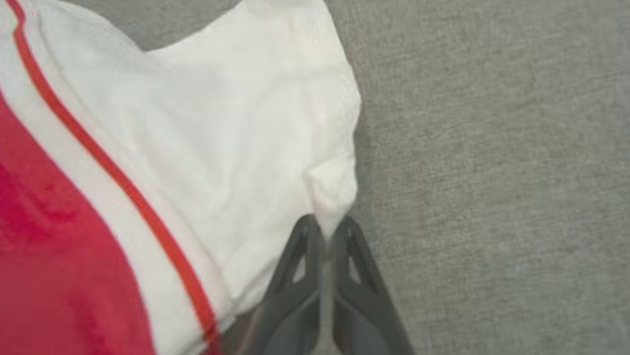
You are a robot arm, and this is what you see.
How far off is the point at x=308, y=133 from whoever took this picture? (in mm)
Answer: 133 mm
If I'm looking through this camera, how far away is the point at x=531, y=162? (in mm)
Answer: 137 mm
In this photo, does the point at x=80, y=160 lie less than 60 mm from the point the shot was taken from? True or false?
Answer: false
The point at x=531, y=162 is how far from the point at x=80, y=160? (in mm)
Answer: 138 mm
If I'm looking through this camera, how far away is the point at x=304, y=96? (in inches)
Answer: 5.5 in
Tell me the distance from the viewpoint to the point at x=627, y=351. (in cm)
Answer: 11.6 cm
